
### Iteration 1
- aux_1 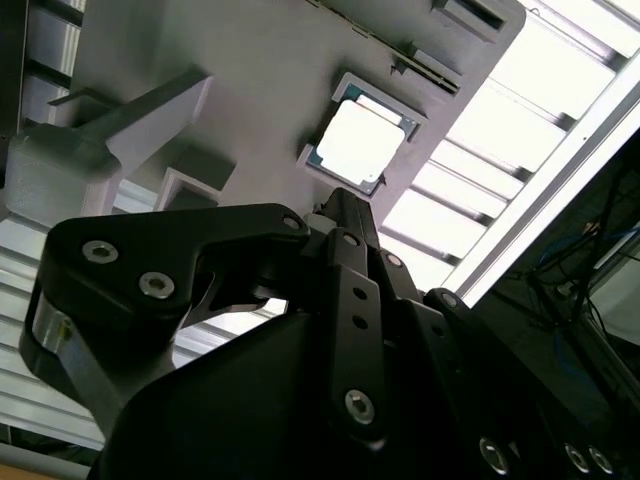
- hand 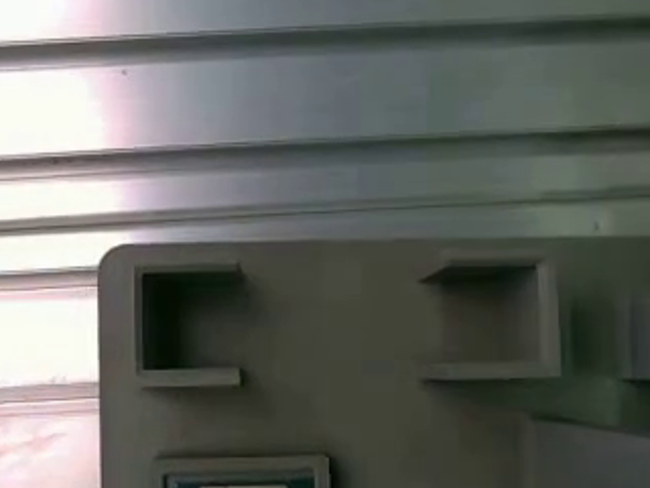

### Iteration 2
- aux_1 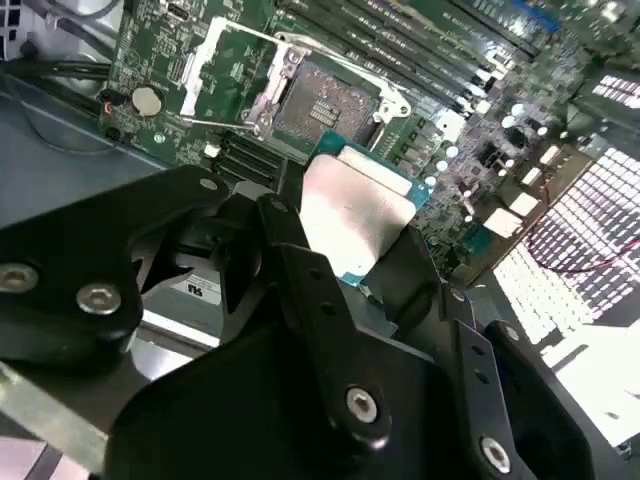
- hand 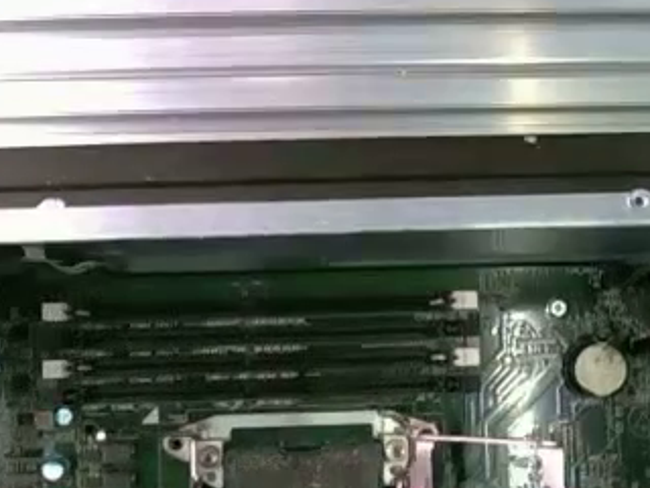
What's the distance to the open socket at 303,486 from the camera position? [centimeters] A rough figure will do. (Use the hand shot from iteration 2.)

About 29cm

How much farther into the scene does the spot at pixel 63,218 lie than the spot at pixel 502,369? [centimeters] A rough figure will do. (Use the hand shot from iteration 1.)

About 4cm

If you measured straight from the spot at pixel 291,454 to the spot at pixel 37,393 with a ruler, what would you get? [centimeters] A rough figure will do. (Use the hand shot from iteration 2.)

About 10cm

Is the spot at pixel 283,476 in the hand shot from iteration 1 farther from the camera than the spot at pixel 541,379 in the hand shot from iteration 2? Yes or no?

No

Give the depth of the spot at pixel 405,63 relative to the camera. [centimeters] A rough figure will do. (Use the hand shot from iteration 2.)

About 35cm

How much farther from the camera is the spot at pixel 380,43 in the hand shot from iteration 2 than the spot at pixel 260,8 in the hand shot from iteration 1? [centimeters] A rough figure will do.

6cm

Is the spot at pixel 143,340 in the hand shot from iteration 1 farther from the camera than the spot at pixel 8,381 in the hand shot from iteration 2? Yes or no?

No

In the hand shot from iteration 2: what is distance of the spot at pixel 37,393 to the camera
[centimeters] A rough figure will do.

About 29cm

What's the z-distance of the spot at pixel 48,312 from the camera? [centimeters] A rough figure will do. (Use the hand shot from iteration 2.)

About 28cm

